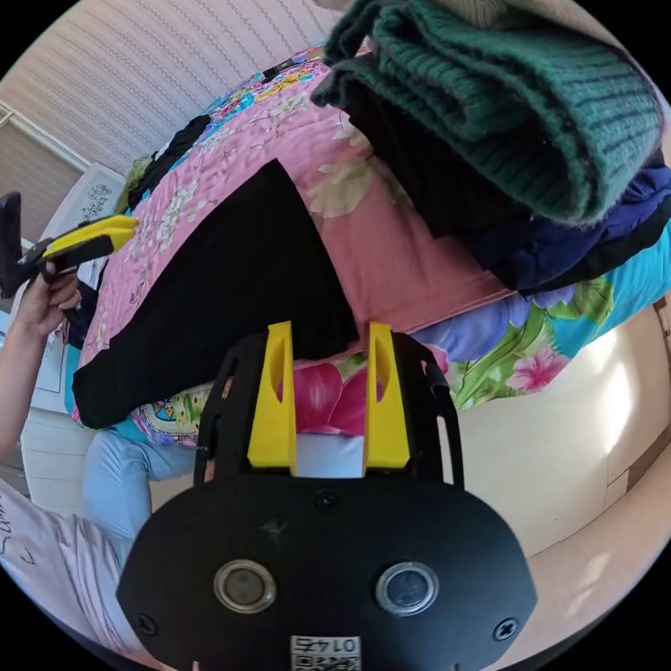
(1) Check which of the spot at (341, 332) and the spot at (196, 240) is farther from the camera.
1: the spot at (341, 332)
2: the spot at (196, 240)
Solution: 2
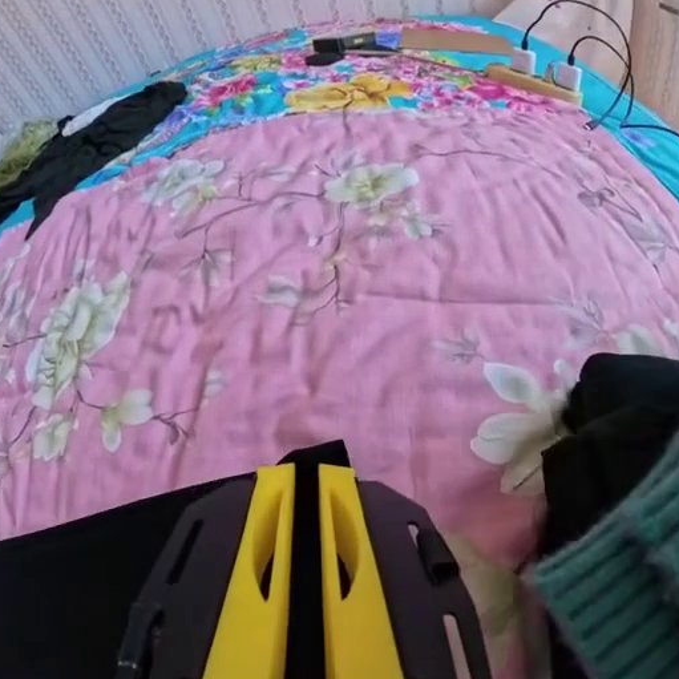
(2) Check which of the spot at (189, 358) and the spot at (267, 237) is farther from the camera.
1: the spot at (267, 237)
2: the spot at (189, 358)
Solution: 1
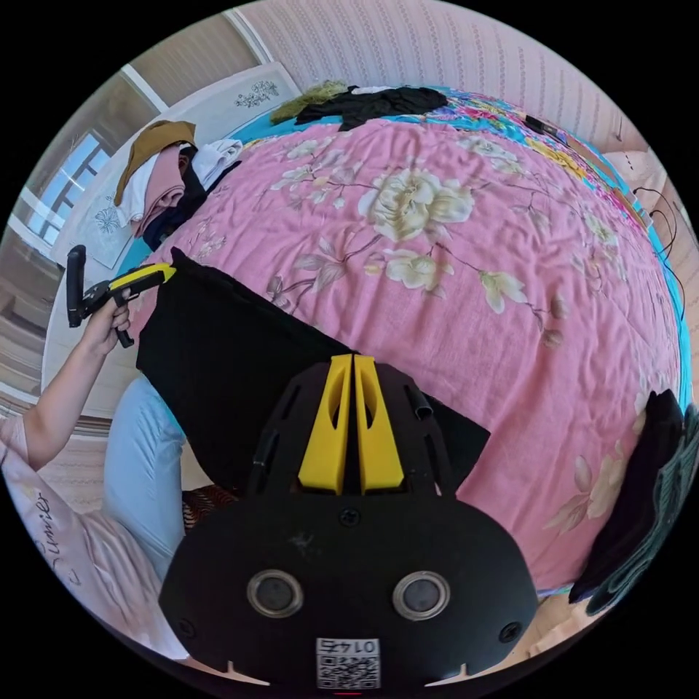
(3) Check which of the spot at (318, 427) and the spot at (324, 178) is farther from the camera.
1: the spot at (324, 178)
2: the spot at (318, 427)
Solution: 1
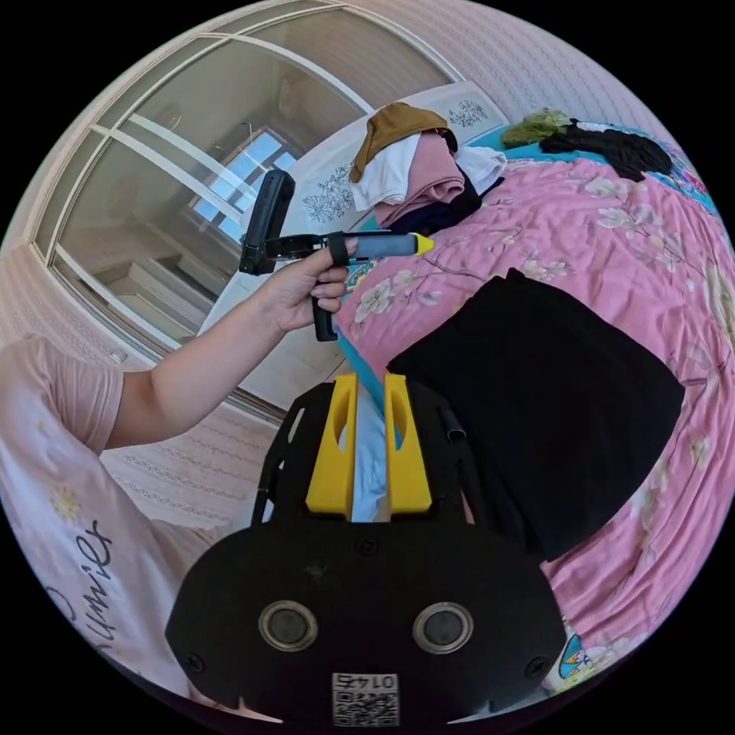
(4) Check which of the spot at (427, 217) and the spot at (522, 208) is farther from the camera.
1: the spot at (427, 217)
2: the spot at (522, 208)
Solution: 1
